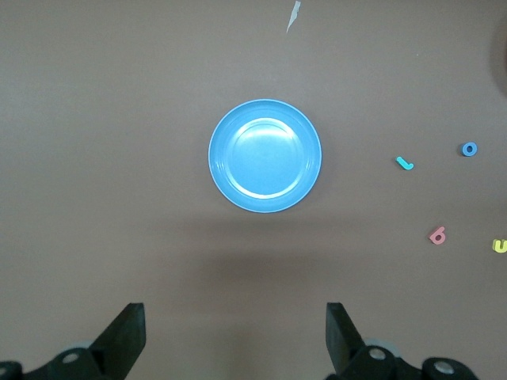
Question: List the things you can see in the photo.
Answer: A blue plate, four small letter-like pieces in teal, blue, pink and yellow, a small white scrap, and two black gripper fingers.

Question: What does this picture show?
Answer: It shows a greyish-brown surface seen from above, with a round blue plate near the middle, small coloured letter shapes to the right, and black gripper fingers at the bottom.

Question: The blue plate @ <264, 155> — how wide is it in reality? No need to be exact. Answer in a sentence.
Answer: I'd estimate 20 cm.

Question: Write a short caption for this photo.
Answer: An empty blue plate and a few colourful letter shapes lie on a plain surface in front of a robot gripper.

